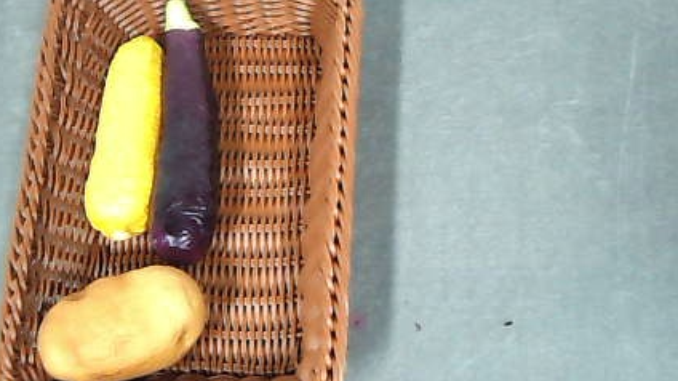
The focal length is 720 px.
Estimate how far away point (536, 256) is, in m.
0.435
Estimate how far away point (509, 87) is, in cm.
46.3
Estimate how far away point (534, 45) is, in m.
0.467
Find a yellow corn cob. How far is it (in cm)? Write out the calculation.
Pixel: (127, 135)
Edge pixels: (111, 237), (142, 36)
Apparent span = sqrt((142 - 111)^2 + (237 - 36)^2) = 203 px
True span ≈ 13.1 cm
Distance from the camera = focal length * true span / apparent span = 720 * 13.1 / 203 = 46.5 cm
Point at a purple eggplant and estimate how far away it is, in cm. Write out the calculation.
Pixel: (187, 136)
Edge pixels: (181, 264), (195, 28)
Apparent span = sqrt((195 - 181)^2 + (264 - 28)^2) = 236 px
True span ≈ 15.0 cm
Distance from the camera = focal length * true span / apparent span = 720 * 15.0 / 236 = 45.8 cm
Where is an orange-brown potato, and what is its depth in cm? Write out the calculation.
Pixel: (123, 322)
Edge pixels: (37, 348), (207, 306)
Apparent span = sqrt((207 - 37)^2 + (348 - 306)^2) = 175 px
True span ≈ 9.2 cm
Distance from the camera = focal length * true span / apparent span = 720 * 9.2 / 175 = 37.9 cm
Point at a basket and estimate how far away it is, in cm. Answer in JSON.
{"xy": [331, 168], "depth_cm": 40.1}
